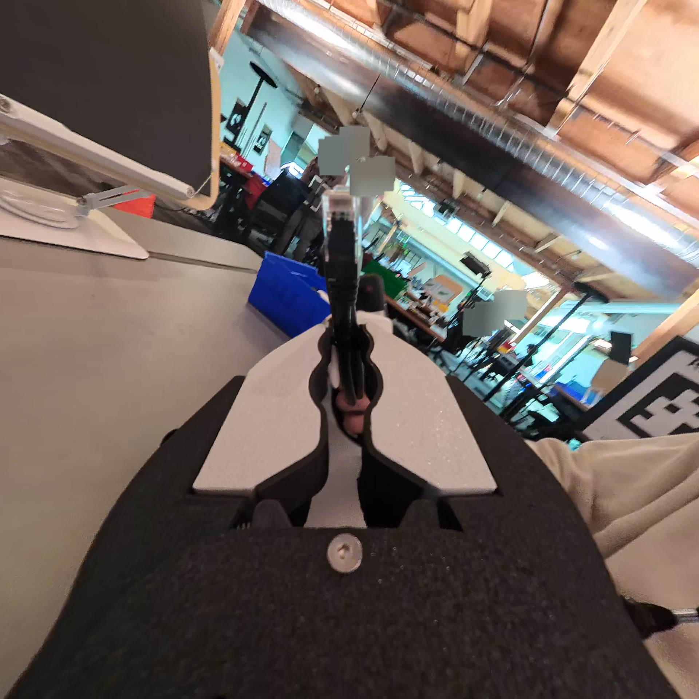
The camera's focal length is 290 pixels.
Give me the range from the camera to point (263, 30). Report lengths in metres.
About 4.432 metres
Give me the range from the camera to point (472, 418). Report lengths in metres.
About 0.079 metres
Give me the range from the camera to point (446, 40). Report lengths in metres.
About 3.453 metres
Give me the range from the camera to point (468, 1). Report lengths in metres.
About 2.641 metres
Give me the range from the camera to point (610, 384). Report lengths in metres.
About 2.108 metres
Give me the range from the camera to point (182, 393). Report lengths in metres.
About 0.289 metres
